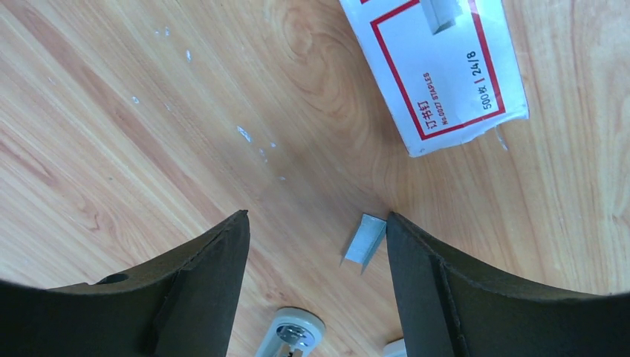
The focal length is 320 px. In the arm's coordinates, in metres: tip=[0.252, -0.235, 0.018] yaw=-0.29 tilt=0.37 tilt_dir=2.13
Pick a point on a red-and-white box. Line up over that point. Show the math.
Red-and-white box: pixel (436, 42)
Spot straight below the gripper: (323, 205)
Error right in the picture ≈ 0.035 m
Error up in the picture ≈ 0.081 m
Picture right, in the arm's axes = (cos(yaw), sin(yaw)) = (cos(-0.29), sin(-0.29)) = (0.958, -0.286)
Picture up, in the arm's axes = (-sin(yaw), cos(yaw)) = (0.286, 0.958)
Move = error right * picture right + error up * picture up = 0.035 * (0.958, -0.286) + 0.081 * (0.286, 0.958) = (0.057, 0.068) m
Goal = tip + move = (0.252, -0.235) + (0.057, 0.068) = (0.309, -0.167) m
Length of the move = sqrt(0.057^2 + 0.068^2) = 0.089 m
Lined up to begin with (within 0.02 m)? 0.089 >= 0.02, so no
